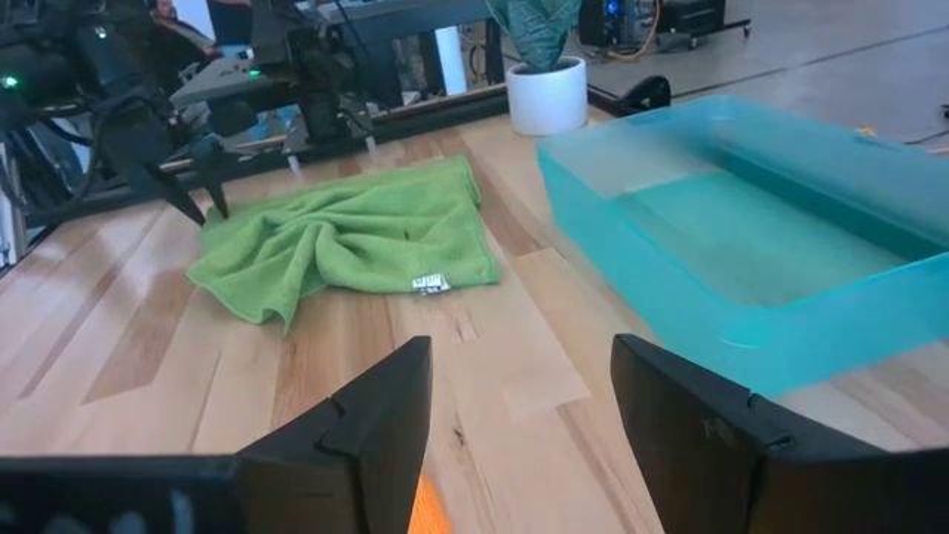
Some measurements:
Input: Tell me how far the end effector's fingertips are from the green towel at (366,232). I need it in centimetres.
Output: 36.1 centimetres
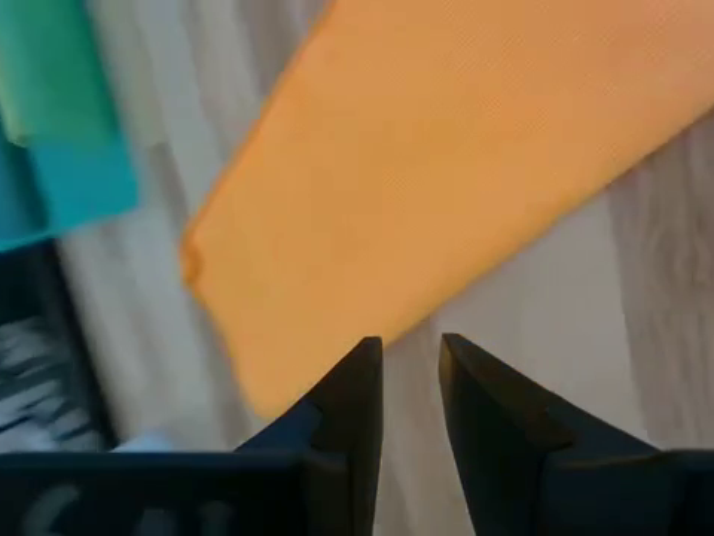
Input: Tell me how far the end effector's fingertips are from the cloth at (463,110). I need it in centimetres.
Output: 13.0 centimetres
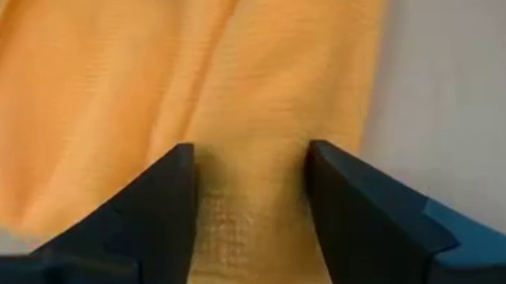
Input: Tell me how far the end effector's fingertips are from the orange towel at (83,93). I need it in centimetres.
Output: 6.2 centimetres
